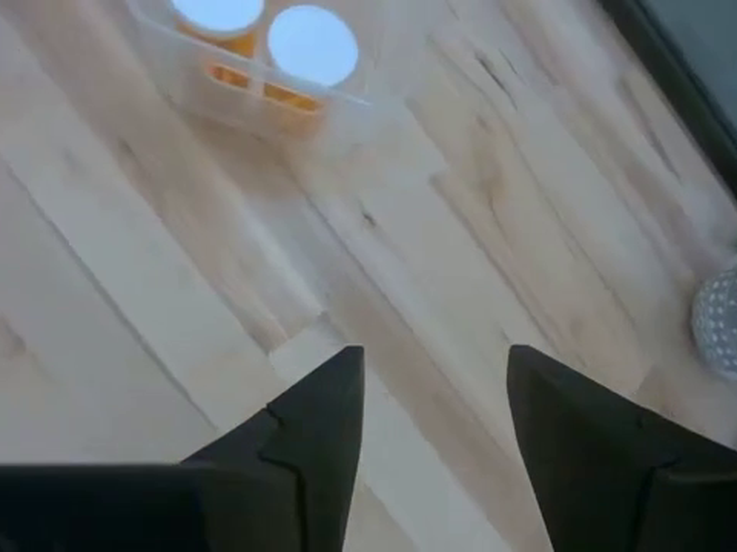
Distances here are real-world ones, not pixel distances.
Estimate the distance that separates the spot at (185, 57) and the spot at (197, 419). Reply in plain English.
They're about 7.2 inches apart.

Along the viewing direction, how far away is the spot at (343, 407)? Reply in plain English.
Maybe 3.1 inches.

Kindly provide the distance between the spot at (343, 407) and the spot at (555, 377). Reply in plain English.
I get 1.4 inches.

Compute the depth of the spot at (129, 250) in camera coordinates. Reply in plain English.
Its depth is about 10.8 inches.

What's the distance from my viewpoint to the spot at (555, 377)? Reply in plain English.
The camera is 3.3 inches from the spot at (555, 377).

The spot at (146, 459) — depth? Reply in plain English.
Somewhere near 10.2 inches.

